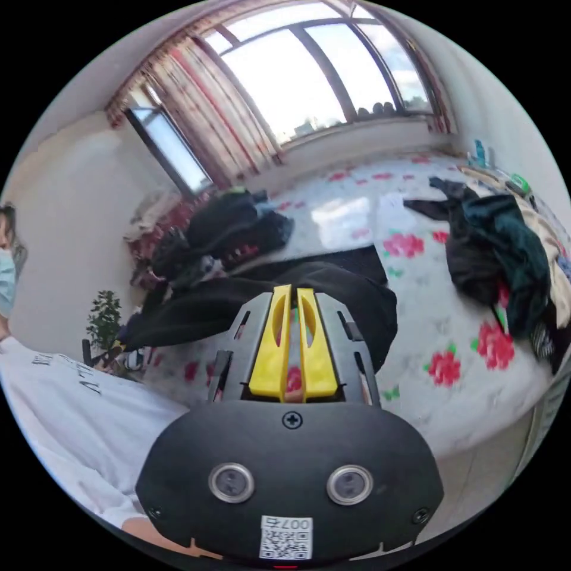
For this image, determine the depth of the surface at x=350, y=191. Measure in m. -> approximately 1.02 metres
Please tell me the depth of the surface at x=338, y=167 as seen from the camera. Measure in m. -> approximately 1.48 metres
The surface at x=245, y=153 is how far from the camera in m? -> approximately 1.45 metres
What's the spatial distance between the surface at x=338, y=167 and the surface at x=424, y=284 in m? -> approximately 1.70 metres
Which has more distance from the camera: the surface at x=197, y=263 or the surface at x=324, y=182? -> the surface at x=324, y=182
The surface at x=366, y=159 is how far from the camera in m? -> approximately 1.40 metres
Using depth, how far is the surface at x=350, y=191 from the surface at x=366, y=159 in m? -> approximately 0.96 metres
